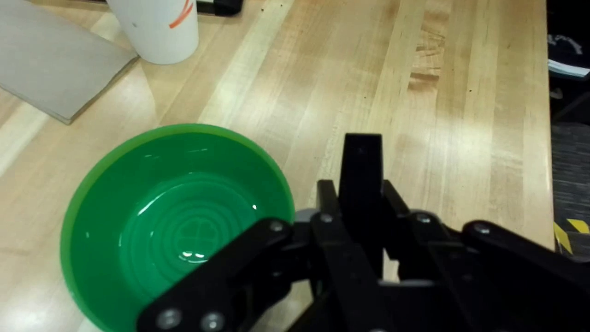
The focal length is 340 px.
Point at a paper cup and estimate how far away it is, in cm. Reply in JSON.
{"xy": [158, 21], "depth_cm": 25.4}
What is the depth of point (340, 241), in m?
0.11
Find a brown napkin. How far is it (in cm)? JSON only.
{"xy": [62, 63], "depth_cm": 29.1}
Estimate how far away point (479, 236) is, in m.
0.12
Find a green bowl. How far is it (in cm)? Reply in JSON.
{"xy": [181, 188], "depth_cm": 23.5}
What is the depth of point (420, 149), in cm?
28.2
